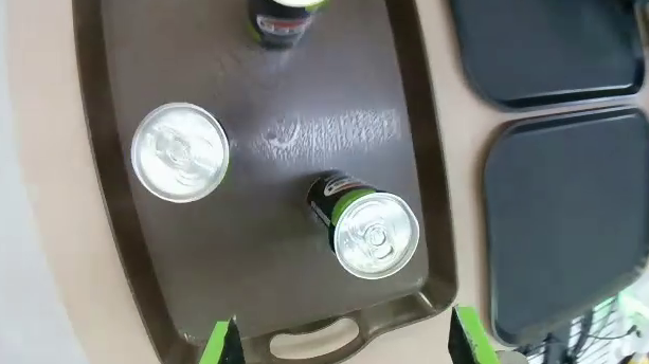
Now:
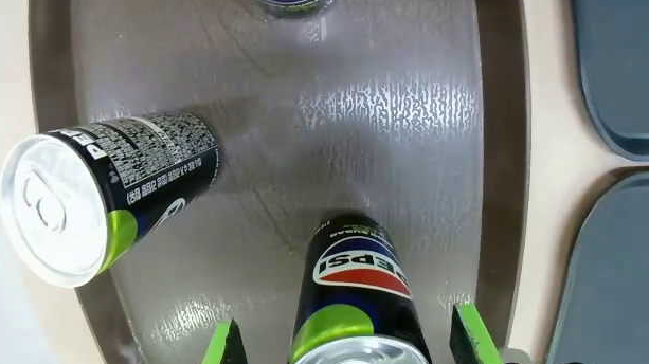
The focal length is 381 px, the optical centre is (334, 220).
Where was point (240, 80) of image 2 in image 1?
[247, 93]
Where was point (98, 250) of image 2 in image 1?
[219, 171]
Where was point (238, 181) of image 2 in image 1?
[250, 163]
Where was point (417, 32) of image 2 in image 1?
[357, 52]
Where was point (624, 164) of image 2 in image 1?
[505, 119]
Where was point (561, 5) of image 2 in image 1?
[446, 22]
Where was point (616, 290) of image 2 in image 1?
[525, 211]
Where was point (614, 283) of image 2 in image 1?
[522, 205]
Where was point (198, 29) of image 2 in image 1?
[214, 60]
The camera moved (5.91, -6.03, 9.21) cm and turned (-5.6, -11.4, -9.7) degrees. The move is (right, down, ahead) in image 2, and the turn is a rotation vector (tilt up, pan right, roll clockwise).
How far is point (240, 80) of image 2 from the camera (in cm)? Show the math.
Match in image 1: (247, 93)
Lens distortion: too large to triangulate
Estimated depth ~ 19.6 cm
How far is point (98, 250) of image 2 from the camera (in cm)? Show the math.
Match in image 1: (219, 171)
Lens distortion: too large to triangulate
Estimated depth ~ 10.4 cm
